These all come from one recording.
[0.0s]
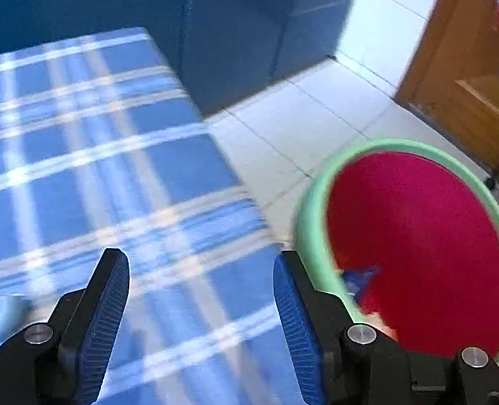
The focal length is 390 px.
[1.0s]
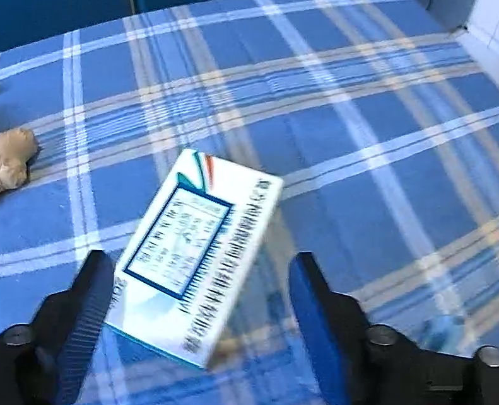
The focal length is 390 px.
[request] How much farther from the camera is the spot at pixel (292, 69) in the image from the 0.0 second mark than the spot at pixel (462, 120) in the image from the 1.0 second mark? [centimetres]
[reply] 104.5 cm
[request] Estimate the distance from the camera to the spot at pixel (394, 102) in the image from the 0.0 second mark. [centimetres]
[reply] 135.6 cm
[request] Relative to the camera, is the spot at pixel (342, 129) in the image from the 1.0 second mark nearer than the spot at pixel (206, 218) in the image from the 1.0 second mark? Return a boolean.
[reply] False
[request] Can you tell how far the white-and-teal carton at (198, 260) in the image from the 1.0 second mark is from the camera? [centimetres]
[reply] 15.3 cm
